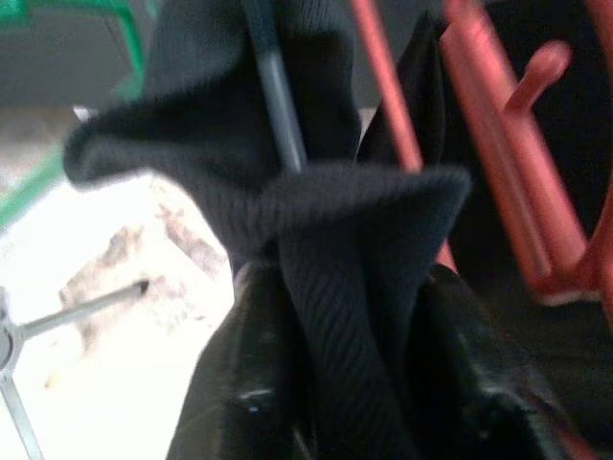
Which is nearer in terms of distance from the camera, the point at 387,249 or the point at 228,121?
the point at 387,249

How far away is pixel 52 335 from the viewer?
31.88 inches

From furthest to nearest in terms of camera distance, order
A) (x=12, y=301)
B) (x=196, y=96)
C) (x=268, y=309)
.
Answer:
(x=12, y=301) → (x=196, y=96) → (x=268, y=309)

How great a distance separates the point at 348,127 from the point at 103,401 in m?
0.842

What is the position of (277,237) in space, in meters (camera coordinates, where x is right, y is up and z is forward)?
(-0.006, -0.001, 0.063)

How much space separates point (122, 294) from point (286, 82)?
2.839ft

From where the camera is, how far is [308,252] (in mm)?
60

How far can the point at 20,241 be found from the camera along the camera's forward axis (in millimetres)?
937

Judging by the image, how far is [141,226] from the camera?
0.945m

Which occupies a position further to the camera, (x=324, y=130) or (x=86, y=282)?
(x=86, y=282)

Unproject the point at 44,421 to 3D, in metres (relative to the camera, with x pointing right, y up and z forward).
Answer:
(-0.505, -0.361, 0.735)

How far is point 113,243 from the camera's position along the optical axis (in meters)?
0.919

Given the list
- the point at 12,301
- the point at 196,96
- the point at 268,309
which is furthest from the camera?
the point at 12,301

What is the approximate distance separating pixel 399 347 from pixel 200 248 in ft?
2.896

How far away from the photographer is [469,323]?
6.1 centimetres

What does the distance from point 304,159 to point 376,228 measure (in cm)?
4.4

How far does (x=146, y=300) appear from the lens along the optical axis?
842 mm

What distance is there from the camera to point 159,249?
907 mm

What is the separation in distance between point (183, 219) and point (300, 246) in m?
0.942

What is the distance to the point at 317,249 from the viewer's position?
0.197 feet

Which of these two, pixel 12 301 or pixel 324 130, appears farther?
pixel 12 301

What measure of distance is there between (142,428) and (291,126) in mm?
804

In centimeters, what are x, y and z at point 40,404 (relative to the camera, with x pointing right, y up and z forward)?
(-52.2, -33.6, 74.9)
